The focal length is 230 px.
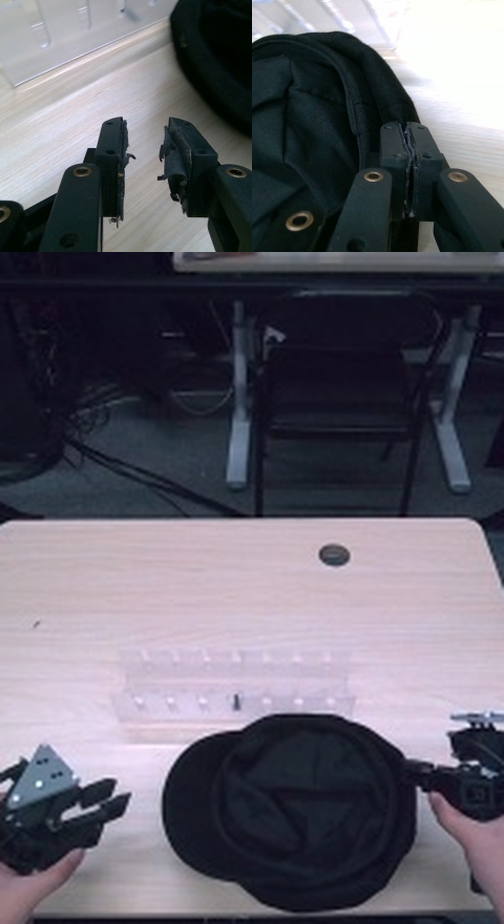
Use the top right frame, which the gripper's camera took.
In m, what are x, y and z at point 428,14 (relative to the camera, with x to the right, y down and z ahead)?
(0.044, -0.096, 0.193)

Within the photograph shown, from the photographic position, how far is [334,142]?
0.418 feet

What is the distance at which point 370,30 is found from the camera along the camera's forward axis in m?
0.19

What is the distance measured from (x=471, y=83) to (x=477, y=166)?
0.193 ft

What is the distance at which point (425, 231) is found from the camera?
5.16 inches

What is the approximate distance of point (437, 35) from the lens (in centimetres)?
18.4

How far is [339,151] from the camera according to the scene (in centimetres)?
12.6

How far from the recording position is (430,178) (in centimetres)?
7.8

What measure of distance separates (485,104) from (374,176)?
11.3 cm

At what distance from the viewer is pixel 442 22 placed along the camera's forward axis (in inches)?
7.30

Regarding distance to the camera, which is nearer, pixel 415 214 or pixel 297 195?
pixel 415 214

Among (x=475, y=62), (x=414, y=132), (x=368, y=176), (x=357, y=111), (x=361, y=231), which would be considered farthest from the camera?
(x=475, y=62)

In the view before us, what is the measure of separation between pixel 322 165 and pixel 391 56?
11.8 centimetres

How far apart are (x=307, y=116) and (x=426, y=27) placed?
0.13 metres

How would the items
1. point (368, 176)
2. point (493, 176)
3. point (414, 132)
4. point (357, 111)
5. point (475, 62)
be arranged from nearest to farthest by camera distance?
1. point (368, 176)
2. point (414, 132)
3. point (357, 111)
4. point (493, 176)
5. point (475, 62)

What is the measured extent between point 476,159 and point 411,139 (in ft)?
0.24

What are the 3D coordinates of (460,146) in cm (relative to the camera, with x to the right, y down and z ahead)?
(5.6, 1.4, 15.3)

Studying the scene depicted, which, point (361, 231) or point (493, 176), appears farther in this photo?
point (493, 176)

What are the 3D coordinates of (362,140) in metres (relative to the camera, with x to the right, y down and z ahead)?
(-0.007, 0.007, 0.111)

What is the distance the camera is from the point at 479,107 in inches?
6.09

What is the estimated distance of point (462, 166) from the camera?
14.8 cm

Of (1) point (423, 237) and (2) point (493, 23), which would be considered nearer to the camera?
(1) point (423, 237)

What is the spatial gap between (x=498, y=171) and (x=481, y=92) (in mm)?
55
